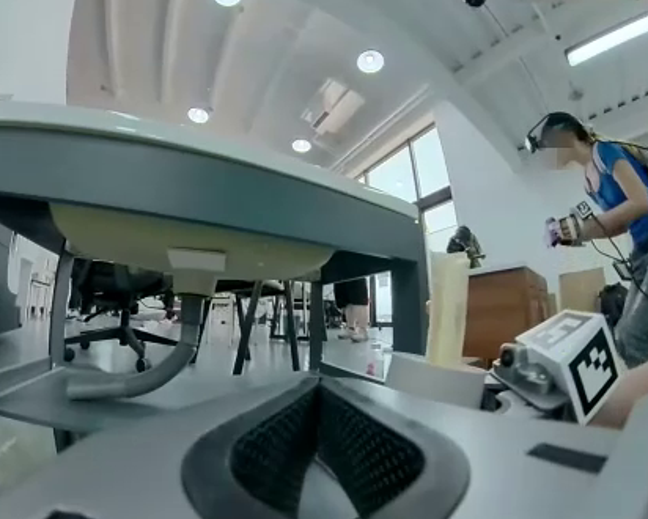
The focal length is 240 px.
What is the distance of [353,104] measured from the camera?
492.6cm

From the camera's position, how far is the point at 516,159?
2.628m

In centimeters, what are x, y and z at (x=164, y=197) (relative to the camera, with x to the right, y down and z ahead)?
(-16.0, -6.3, 20.8)

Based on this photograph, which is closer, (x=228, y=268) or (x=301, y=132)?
(x=228, y=268)

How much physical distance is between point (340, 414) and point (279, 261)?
307 millimetres

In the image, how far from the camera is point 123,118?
184 millimetres

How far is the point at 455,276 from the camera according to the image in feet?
0.742

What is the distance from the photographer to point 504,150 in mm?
2499

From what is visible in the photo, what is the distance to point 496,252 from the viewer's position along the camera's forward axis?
3.043m

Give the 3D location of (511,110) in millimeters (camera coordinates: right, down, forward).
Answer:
(2303, -1826, 2188)

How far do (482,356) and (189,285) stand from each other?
1051 millimetres

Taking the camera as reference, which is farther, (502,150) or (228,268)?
(502,150)

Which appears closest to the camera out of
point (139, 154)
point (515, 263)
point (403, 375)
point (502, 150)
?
point (403, 375)

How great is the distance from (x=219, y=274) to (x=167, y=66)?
627.4 cm

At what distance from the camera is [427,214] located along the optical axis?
4.599 metres

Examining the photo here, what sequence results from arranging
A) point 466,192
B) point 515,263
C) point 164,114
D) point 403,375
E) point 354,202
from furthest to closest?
point 164,114, point 466,192, point 515,263, point 354,202, point 403,375

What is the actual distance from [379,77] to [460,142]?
214.9 centimetres

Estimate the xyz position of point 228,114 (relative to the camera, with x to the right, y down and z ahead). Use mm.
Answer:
(-2376, -3683, 5193)

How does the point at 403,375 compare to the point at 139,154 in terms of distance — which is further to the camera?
the point at 139,154

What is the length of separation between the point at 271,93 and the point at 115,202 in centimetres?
595.4

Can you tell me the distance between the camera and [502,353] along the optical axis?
199mm

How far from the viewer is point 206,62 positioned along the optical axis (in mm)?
3809

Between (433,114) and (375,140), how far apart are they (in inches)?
62.96
